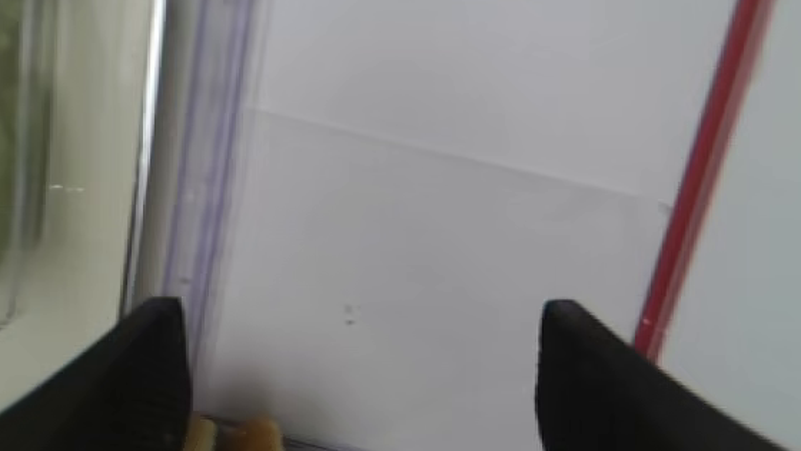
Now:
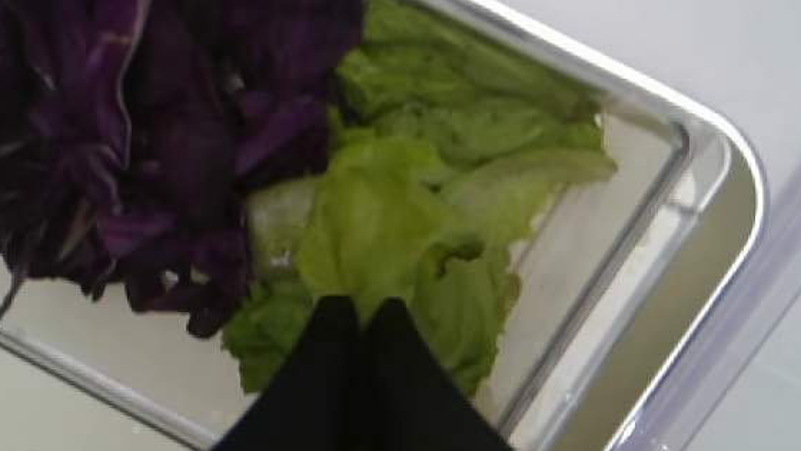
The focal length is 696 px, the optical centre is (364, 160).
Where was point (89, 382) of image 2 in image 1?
out of view
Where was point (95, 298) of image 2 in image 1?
out of view
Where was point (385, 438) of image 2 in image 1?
on the gripper
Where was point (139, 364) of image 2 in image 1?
out of view
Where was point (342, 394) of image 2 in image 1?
on the gripper
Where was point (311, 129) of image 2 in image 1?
out of view
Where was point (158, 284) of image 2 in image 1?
out of view
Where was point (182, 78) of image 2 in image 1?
out of view
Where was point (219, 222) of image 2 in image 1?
out of view
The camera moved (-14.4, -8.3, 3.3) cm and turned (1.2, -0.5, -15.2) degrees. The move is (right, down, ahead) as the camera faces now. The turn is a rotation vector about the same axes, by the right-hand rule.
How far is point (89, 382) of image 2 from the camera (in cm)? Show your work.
Match in image 1: out of view, so can't triangulate
Estimated depth ≈ 24.1 cm
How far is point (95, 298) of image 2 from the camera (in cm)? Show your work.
Match in image 1: out of view, so can't triangulate
Estimated depth ≈ 21.1 cm
